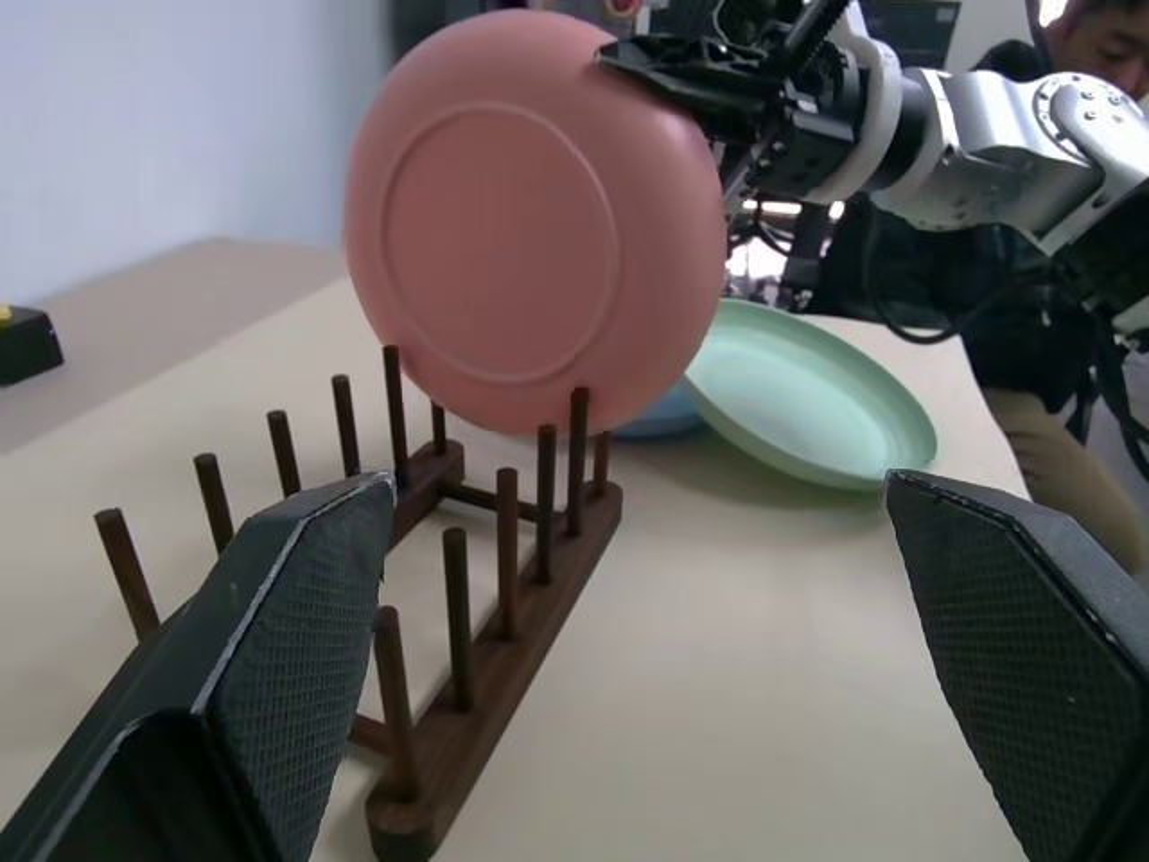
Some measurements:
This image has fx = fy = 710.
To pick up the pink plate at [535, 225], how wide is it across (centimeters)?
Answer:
roughly 17.8 cm
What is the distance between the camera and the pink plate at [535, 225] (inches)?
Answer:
roughly 11.4 in
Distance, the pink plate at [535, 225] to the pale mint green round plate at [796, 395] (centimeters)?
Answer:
roughly 29.9 cm
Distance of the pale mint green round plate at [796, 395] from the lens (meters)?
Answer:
roughly 0.522 m
